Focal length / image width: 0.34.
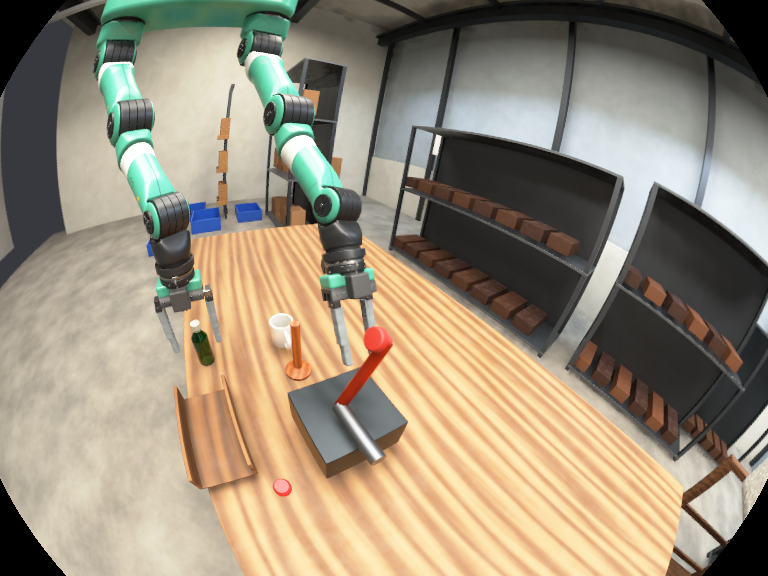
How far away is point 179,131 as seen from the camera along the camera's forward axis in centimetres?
330.1

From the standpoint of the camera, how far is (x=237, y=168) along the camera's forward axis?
177.71 inches

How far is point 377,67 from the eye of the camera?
4.857 metres

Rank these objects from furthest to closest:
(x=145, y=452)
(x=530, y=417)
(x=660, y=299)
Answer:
(x=660, y=299) → (x=145, y=452) → (x=530, y=417)

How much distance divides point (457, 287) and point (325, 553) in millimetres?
2744

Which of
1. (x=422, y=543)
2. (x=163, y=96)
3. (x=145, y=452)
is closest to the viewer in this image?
(x=422, y=543)

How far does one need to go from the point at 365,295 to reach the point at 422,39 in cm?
689.2

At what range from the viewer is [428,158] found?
466.2cm

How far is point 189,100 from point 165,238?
5.751 meters

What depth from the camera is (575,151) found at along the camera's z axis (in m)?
2.615

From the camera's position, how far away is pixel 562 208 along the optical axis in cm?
208.9

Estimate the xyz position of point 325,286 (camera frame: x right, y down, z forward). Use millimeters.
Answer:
(-88, -2, 381)

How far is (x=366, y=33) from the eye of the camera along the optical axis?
13.524 feet

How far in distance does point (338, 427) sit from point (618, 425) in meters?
2.456

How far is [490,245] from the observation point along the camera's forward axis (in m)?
2.905

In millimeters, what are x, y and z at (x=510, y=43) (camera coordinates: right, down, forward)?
(2198, -4248, 2650)

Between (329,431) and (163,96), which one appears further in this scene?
(163,96)

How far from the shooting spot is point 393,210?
5734 mm

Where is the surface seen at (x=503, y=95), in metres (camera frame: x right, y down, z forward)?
(2.027, -3.265, 3.199)

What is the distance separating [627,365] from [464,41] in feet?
19.592

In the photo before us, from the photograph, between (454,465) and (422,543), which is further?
(454,465)

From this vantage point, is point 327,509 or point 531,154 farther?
point 531,154

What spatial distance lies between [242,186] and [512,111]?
550.4 centimetres
